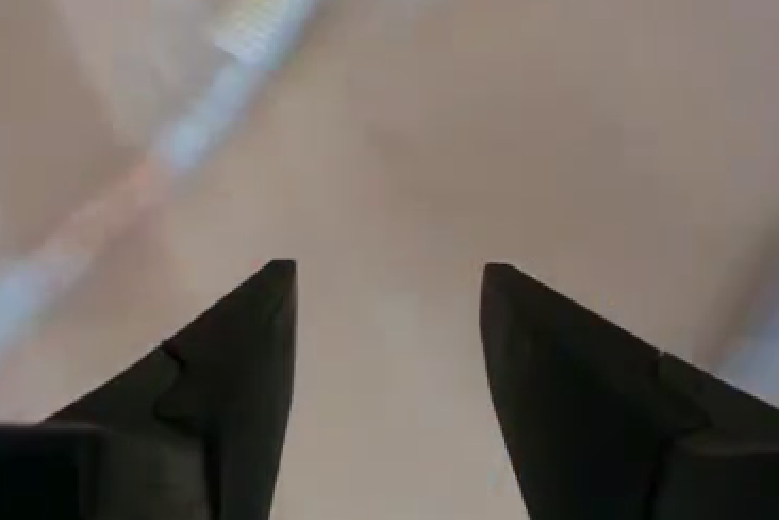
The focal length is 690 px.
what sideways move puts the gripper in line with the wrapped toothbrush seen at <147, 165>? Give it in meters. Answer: Best guess: 0.064 m left.
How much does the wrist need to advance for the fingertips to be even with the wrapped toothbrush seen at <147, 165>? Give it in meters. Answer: 0.102 m forward.
